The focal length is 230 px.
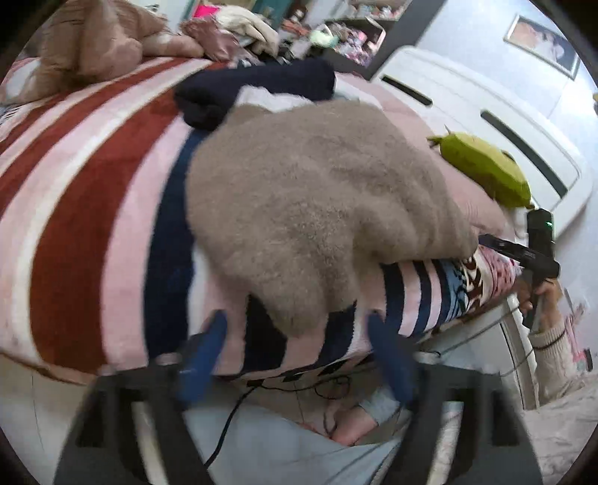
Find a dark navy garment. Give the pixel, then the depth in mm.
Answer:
(274, 79), 259 mm

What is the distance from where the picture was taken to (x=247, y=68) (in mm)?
270

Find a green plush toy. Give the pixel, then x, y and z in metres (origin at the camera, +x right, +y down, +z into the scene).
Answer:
(486,168), at (0.569, -0.253, 0.482)

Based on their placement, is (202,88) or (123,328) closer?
(123,328)

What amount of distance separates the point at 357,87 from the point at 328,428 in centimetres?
139.0

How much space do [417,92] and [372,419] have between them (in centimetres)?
149.6

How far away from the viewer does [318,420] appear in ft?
1.51

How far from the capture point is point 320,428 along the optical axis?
0.45 m

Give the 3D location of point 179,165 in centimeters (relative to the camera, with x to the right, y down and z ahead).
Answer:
(-10.9, -8.0, 18.1)

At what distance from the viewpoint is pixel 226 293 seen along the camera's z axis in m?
0.13

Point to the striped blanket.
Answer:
(75, 224)

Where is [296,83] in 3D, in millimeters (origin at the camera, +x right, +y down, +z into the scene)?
(-3, -241, 264)

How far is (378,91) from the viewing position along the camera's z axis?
38.17 inches

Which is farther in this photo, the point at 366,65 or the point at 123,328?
the point at 366,65

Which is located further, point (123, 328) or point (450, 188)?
point (450, 188)

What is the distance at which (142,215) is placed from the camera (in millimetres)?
135

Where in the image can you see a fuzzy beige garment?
[318, 202]

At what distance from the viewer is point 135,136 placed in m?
0.18

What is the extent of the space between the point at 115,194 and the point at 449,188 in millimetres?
635

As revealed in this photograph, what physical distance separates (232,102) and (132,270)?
9.98 inches

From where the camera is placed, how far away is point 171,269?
0.13m
